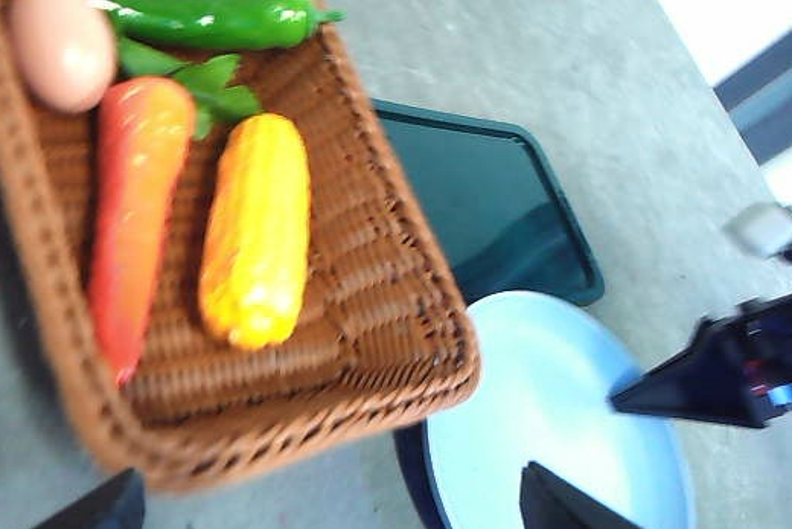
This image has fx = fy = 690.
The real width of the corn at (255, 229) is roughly 4.7 centimeters.
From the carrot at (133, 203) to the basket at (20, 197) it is 5.8 centimeters.
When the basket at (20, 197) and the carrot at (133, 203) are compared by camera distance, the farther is the carrot.
